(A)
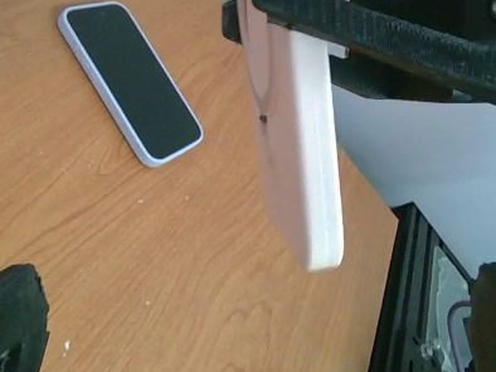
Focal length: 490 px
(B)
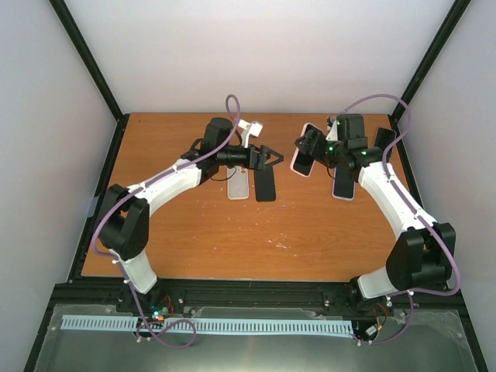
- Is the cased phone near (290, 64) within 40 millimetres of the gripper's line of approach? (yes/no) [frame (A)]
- yes
